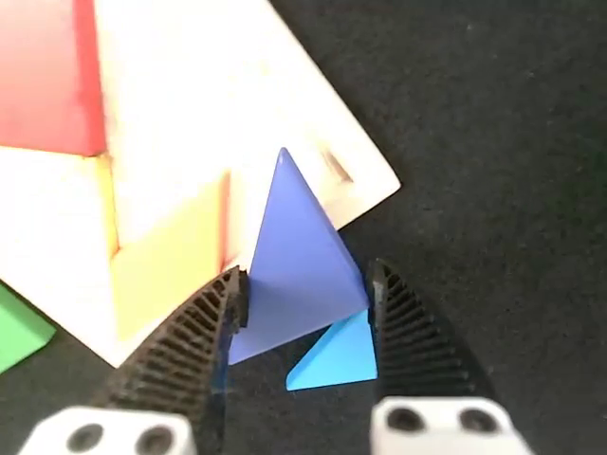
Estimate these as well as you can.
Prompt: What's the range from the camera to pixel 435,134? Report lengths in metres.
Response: 0.131 m.

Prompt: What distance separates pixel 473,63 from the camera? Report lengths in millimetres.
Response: 123 mm.

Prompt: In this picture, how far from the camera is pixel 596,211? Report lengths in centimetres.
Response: 14.4 cm.

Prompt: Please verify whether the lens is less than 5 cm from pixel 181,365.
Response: No.

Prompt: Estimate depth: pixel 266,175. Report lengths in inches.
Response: 5.3 in.

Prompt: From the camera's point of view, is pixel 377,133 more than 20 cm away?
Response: No.

